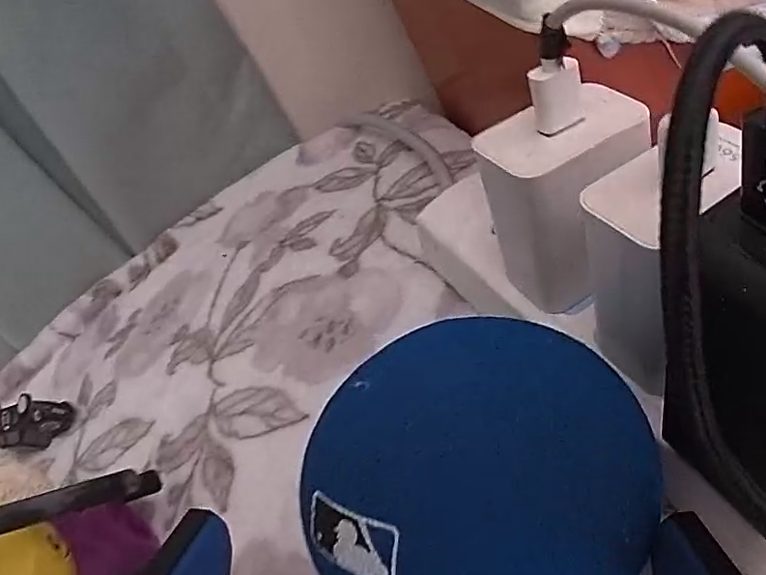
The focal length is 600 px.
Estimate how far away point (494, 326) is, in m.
0.118
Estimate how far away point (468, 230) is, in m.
0.201
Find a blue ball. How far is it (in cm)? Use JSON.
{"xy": [482, 507], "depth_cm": 10.1}
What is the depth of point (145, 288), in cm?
33.2
